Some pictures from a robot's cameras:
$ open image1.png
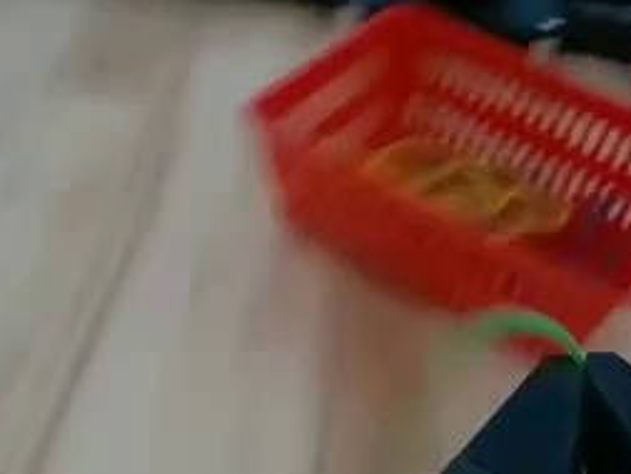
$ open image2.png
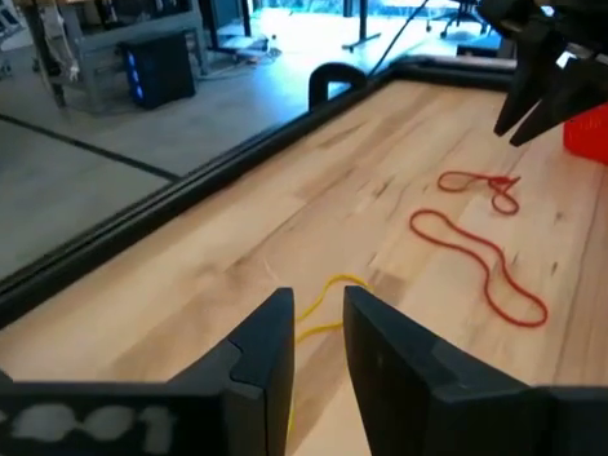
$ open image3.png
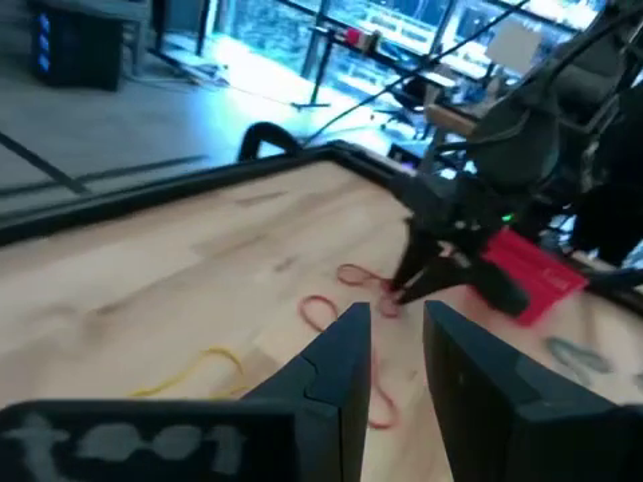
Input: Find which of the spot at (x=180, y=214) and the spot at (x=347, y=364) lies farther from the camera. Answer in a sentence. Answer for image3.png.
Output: Comparing the spot at (x=347, y=364) and the spot at (x=180, y=214), the more distant object is the spot at (x=180, y=214).
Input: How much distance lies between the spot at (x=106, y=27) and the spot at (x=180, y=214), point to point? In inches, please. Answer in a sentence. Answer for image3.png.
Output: Measured in 3D, the distance from the spot at (x=106, y=27) to the spot at (x=180, y=214) is 128.4 inches.
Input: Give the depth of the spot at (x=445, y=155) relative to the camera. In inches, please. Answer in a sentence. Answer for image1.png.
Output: The distance between the lens and the spot at (x=445, y=155) is 14.4 inches.
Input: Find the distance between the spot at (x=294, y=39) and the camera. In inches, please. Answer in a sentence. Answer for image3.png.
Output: The range from the camera to the spot at (x=294, y=39) is 166.6 inches.
